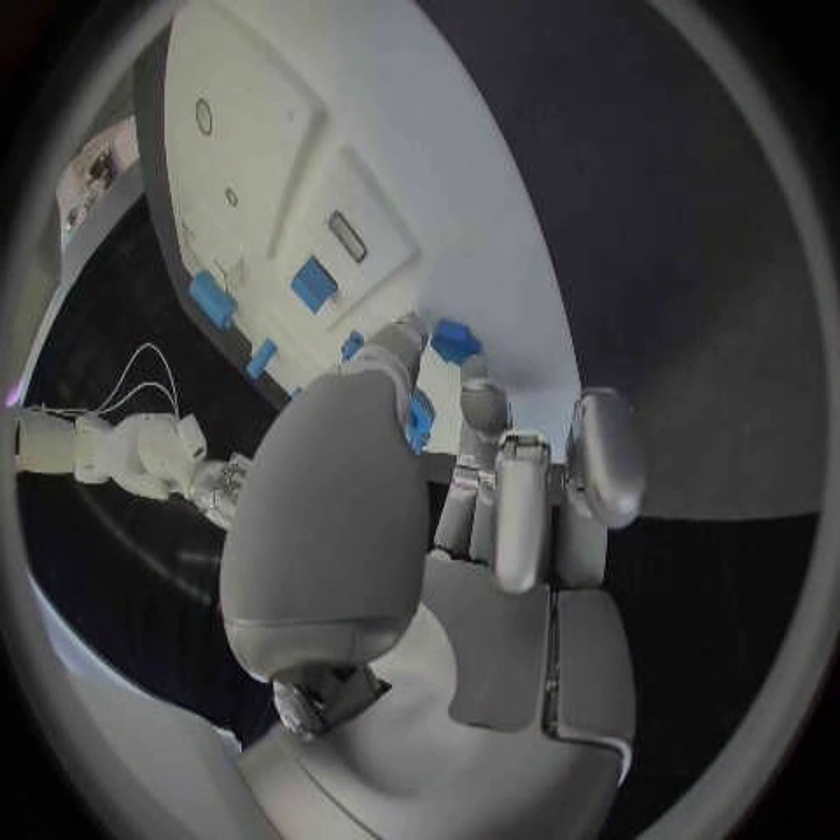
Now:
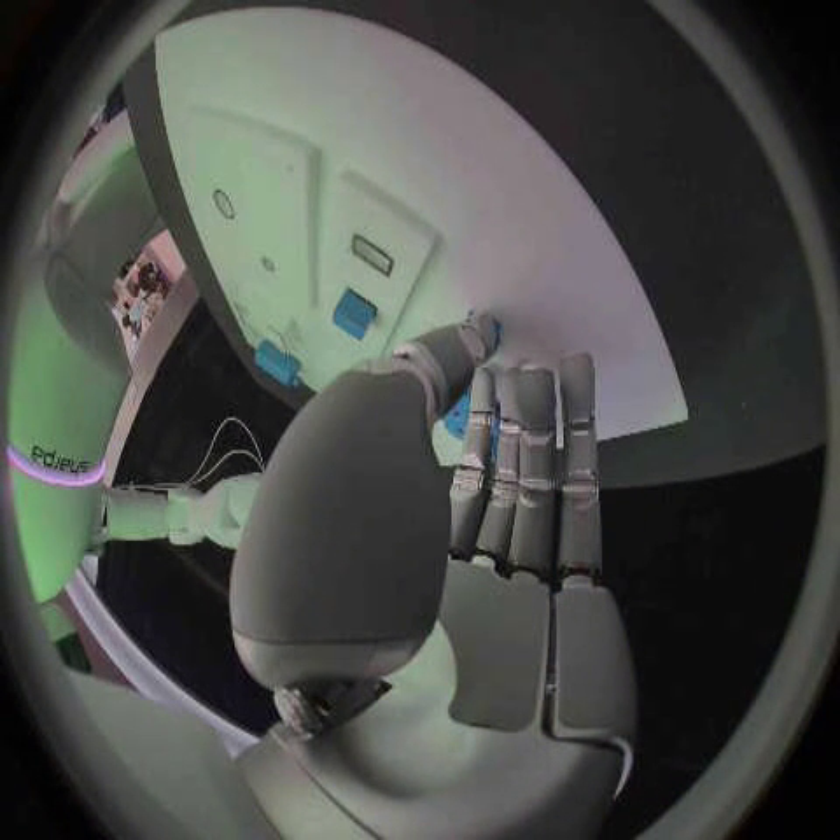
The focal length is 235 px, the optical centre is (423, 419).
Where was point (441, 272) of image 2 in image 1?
[409, 278]
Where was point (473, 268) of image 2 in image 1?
[439, 287]
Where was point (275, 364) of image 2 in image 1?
[209, 299]
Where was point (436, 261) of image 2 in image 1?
[407, 267]
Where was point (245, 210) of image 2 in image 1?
[225, 133]
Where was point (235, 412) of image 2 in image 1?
[154, 337]
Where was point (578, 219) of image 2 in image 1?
[543, 287]
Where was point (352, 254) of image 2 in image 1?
[328, 227]
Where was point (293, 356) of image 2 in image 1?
[232, 297]
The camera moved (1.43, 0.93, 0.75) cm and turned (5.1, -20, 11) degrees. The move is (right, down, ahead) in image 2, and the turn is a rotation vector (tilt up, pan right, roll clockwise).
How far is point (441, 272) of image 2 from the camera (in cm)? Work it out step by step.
Match in image 1: (409, 278)
Lens distortion: too large to triangulate
Depth by eye ~ 11.3 cm
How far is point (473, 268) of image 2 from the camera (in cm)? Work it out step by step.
Match in image 1: (439, 287)
Lens distortion: too large to triangulate
Depth by eye ~ 10.4 cm
